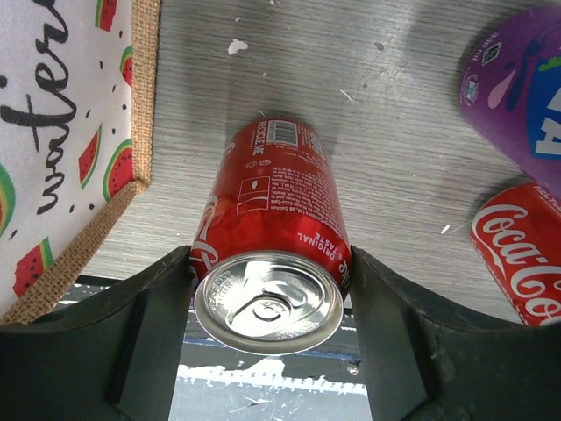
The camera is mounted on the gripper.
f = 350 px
How far does the camera sit from pixel column 186, row 90 in m?
0.19
How far back from the lens is pixel column 371, row 239 in m?
0.25
So is pixel column 457, row 266 further from the camera than 0.1 m, would you say? Yes or no?
yes
